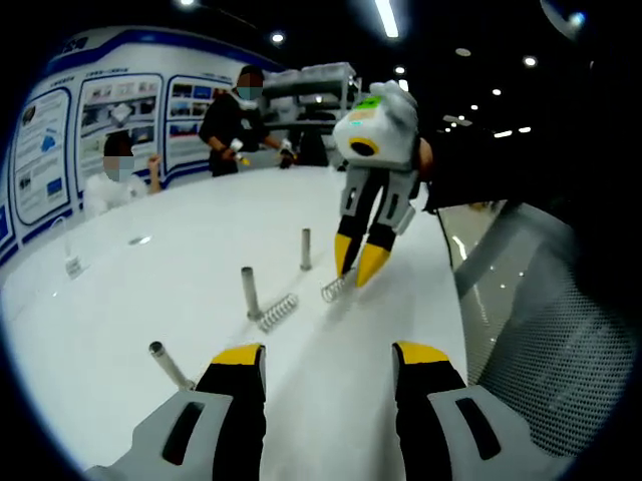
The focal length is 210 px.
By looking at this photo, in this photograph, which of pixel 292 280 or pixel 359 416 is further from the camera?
pixel 292 280

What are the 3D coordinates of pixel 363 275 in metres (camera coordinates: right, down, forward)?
(0.038, 0.029, 0.207)

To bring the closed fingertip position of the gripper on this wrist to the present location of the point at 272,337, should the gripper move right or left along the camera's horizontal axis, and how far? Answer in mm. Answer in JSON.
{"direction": "left", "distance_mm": 54}

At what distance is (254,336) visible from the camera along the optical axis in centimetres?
18.3

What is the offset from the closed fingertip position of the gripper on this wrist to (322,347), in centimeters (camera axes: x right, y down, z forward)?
(-0.6, 3.4, 6.4)

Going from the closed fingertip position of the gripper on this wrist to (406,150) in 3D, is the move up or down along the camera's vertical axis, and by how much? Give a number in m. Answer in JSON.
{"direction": "up", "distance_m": 0.144}

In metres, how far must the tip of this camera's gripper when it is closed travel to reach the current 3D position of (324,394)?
0.060

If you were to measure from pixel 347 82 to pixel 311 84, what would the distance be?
0.484m

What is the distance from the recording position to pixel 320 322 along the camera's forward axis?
0.687 feet

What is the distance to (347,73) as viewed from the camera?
1806 millimetres

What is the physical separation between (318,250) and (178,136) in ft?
7.617

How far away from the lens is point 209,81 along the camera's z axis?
1637mm

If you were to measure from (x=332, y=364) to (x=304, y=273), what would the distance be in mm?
145

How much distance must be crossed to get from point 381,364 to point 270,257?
0.225 m

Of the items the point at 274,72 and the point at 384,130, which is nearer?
the point at 384,130

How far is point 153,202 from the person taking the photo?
0.621 meters

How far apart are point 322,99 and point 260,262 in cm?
358.2

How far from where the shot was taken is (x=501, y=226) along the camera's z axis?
0.757ft

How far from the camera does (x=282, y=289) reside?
25.4 centimetres

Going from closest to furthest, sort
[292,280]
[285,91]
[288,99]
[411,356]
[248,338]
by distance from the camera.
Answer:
[411,356]
[248,338]
[292,280]
[285,91]
[288,99]

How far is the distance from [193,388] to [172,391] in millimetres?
22

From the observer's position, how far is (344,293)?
25.5 centimetres

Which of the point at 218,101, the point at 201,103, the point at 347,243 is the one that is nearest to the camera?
the point at 347,243

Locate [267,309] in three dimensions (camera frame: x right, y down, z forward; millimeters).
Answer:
(-63, 69, 219)

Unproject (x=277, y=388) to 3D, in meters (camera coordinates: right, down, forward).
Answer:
(-0.038, 0.112, 0.137)

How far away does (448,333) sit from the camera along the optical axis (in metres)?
0.193

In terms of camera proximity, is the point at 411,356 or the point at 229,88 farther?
the point at 229,88
